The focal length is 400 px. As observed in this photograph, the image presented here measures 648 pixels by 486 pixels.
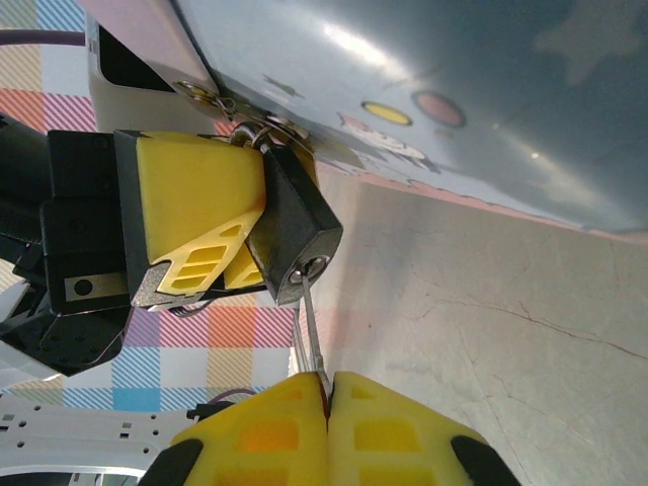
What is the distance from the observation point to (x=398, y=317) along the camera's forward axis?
24.3 centimetres

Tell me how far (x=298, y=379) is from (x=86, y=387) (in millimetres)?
834

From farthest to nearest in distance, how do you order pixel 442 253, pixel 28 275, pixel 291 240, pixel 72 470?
1. pixel 72 470
2. pixel 28 275
3. pixel 442 253
4. pixel 291 240

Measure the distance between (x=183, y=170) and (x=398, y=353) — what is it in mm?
180

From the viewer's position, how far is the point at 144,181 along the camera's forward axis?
0.104 meters

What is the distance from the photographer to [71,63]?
61.2 cm

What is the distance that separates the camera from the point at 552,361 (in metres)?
0.119

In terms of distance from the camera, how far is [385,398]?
7.6 centimetres

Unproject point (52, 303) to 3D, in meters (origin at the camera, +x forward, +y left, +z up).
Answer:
(0.143, 0.097, -0.021)

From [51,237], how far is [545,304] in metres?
0.167

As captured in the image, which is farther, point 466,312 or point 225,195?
point 466,312

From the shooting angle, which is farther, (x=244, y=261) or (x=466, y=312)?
(x=466, y=312)

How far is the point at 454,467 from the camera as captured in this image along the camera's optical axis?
0.056 meters

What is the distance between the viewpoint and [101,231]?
14.6 cm

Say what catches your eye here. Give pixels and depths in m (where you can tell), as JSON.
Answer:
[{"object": "pastel cartoon tin", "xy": [456, 91]}, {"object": "small dark padlock", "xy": [296, 226], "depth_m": 0.101}, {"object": "slim metal key", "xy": [311, 328]}]

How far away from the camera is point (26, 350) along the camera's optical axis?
251 mm

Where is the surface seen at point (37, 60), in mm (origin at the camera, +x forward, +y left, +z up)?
(605, 432, 283)
